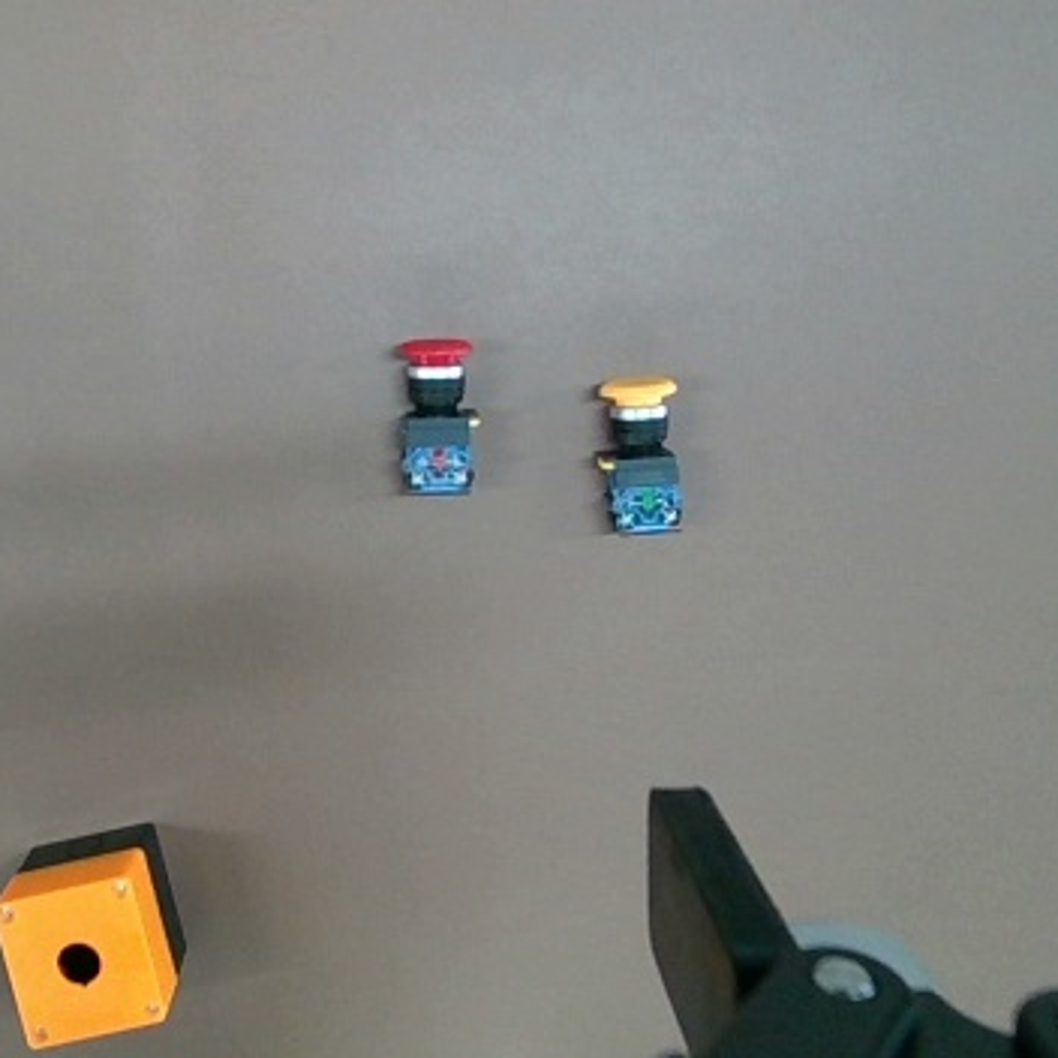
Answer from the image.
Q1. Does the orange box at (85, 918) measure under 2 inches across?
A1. No

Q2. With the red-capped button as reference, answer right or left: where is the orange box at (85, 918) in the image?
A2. Left

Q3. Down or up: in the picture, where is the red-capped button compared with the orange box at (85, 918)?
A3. Up

